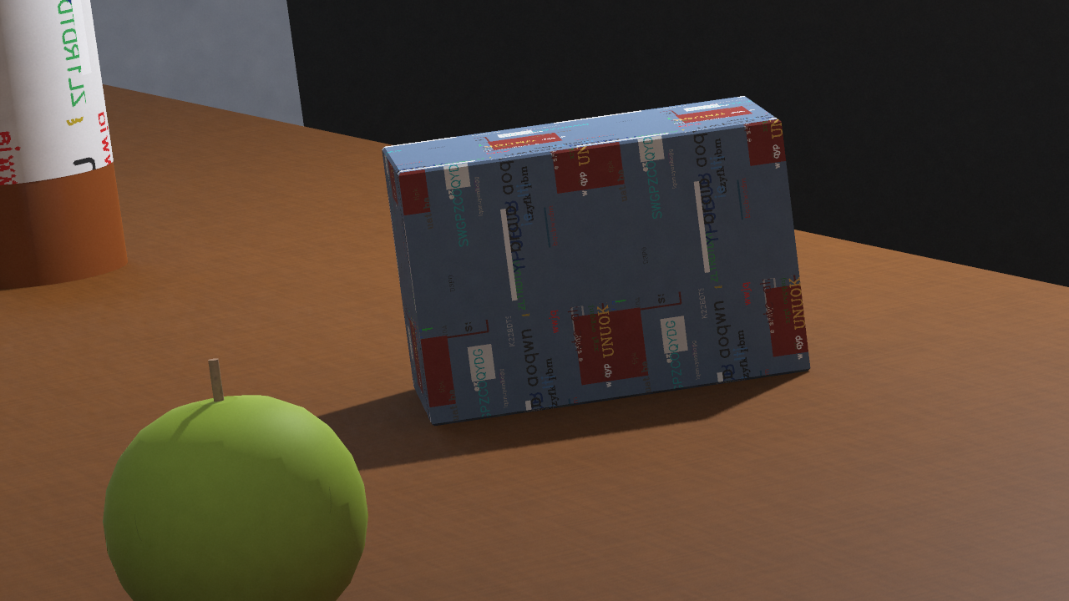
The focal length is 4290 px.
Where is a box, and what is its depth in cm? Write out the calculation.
Pixel: (596, 259)
Opposite edges: (400, 287), (794, 232)
Apparent size = sqrt((794 - 400)**2 + (287 - 232)**2) = 398 px
Actual size ~ 12.0 cm
Distance from the camera = focal length * actual size / apparent size = 4290 * 12.0 / 398 = 129.3 cm
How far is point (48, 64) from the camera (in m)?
1.619
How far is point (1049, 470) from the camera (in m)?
1.113
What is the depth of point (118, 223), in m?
1.651
